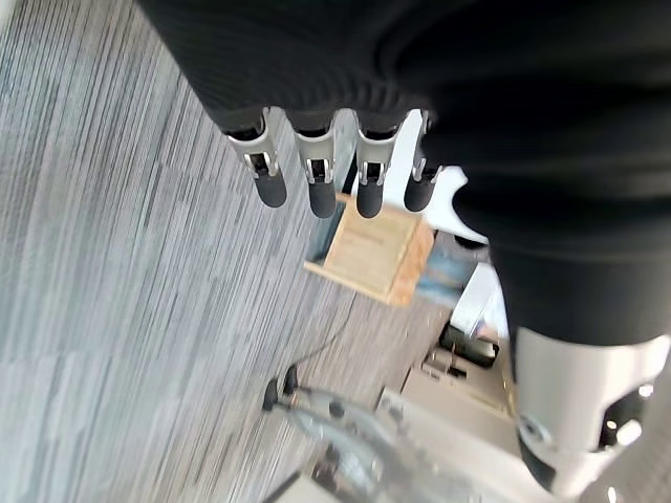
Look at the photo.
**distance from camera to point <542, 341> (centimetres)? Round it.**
6 cm

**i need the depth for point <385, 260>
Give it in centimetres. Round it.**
110 cm

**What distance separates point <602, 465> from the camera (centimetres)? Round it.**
7 cm

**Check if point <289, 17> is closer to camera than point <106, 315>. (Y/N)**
Y

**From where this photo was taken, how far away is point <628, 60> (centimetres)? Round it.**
4 cm

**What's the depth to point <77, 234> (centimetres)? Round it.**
54 cm

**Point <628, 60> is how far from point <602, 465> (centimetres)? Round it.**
8 cm

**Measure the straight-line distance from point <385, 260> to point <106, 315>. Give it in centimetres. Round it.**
77 cm

